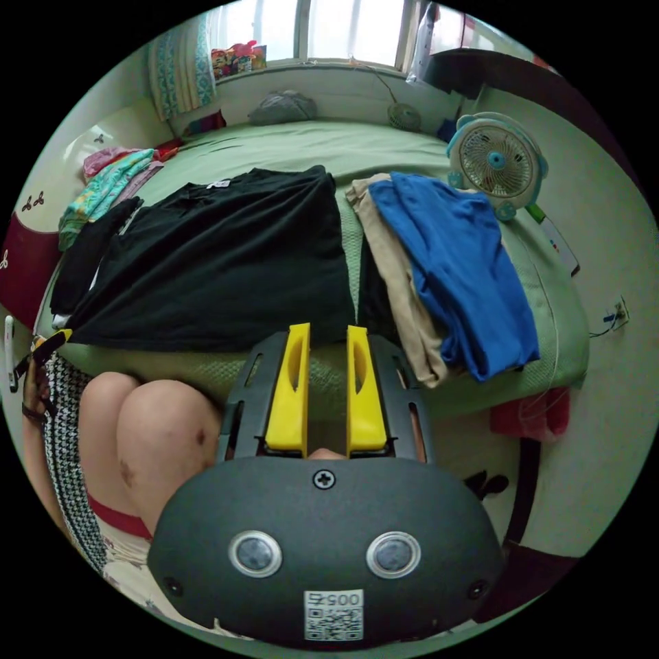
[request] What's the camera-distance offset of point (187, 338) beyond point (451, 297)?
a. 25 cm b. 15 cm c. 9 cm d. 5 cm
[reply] c.
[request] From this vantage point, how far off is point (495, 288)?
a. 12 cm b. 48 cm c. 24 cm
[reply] c.
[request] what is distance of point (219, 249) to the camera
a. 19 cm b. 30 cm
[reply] b.
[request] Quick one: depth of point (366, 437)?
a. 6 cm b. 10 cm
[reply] a.
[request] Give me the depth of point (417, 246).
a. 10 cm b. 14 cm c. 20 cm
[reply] c.
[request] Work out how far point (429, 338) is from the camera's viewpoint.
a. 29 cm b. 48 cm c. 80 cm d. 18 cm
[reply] d.
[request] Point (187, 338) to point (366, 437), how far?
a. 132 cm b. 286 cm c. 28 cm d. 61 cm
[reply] c.
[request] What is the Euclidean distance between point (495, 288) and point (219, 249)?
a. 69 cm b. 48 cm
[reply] b.
